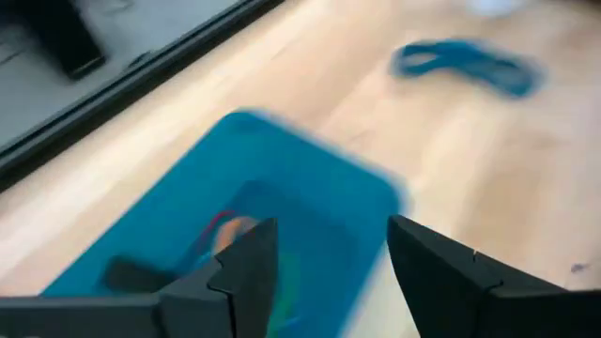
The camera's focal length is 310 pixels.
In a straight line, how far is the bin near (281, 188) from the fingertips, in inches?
5.3in
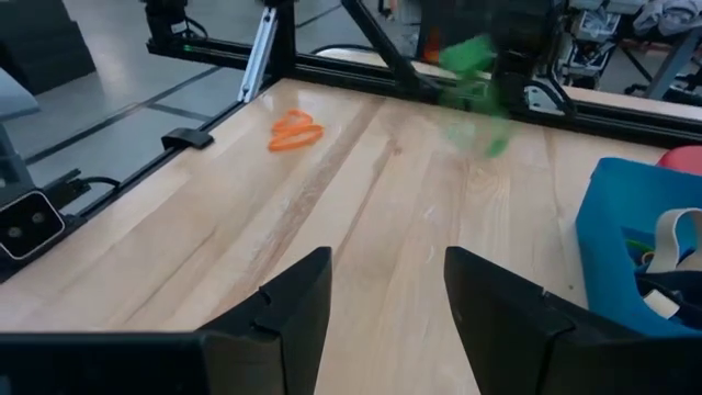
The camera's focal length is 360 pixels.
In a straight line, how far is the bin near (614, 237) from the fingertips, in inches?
8.9in
